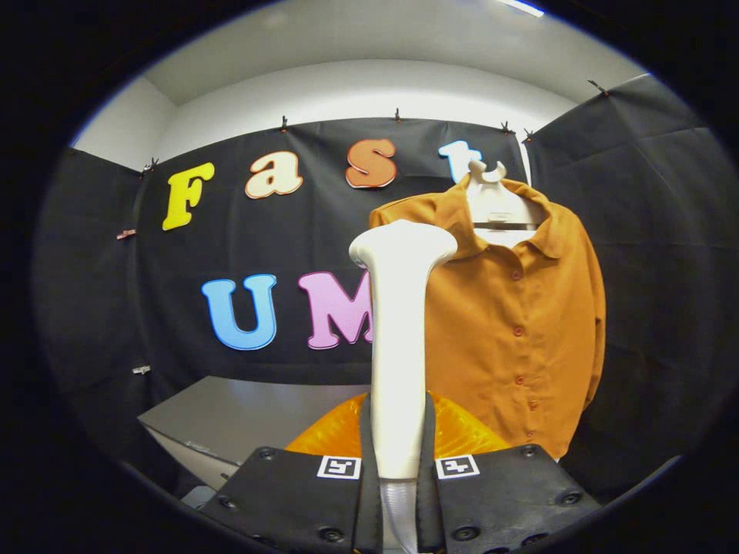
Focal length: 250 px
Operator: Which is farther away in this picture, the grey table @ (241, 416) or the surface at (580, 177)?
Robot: The surface at (580, 177).
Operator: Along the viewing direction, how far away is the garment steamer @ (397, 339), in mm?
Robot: Around 118 mm.
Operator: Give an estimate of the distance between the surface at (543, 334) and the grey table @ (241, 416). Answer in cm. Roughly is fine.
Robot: Around 58 cm.
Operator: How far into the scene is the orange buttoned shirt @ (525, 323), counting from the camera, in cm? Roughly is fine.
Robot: Around 33 cm.
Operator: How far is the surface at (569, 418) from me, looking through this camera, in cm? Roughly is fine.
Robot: Around 29 cm.
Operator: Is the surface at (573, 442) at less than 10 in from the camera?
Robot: No.
